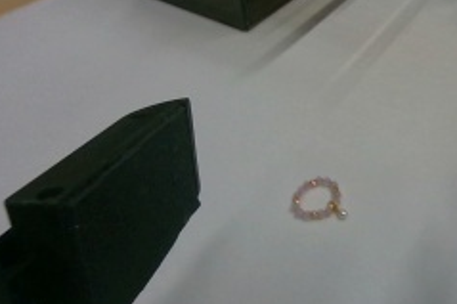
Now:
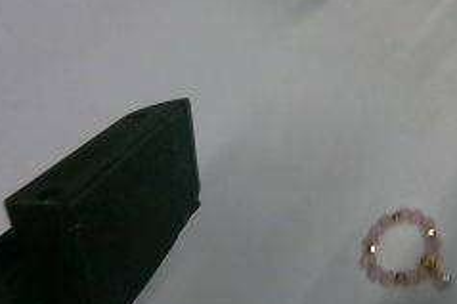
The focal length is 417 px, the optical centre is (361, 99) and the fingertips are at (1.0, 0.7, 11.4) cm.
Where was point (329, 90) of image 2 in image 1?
[271, 116]
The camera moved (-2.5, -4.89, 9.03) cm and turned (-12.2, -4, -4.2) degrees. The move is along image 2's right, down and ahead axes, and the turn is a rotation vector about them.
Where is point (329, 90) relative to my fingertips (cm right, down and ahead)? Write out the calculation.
Same point in image 1: (271, 116)
Lens distortion: small
With the camera's turn undone = (271, 116) rotated by (12.2, 4, 4.2) degrees = (302, 21)
Shift in y = 21 - 90 = -69 px
Pixels from centre = 21 - 99 = -78 px
Depth = (focal length * move down - pixels from centre * move ahead) / shift = (417 * (-4.89) - (-78) * 9.03) / (-69) = (-2039.13 - (-704.34)) / (-69) = -1334.79 / (-69) = 19.3 cm
Right of the camera = (x - centre x) * depth / focal length = (329 - 361) * 19.3 / 417 = -1.5 cm
Down from the camera = (y - centre y) * depth / focal length = (90 - 99) * 19.3 / 417 = -0.4 cm
From the fingertips = (right, down, depth) - fingertips = (-1.5, -0.4, 19.3) - (1.0, 0.7, 11.4) = (-2.5, -1.1, 7.9) cm
Between the fingers? no
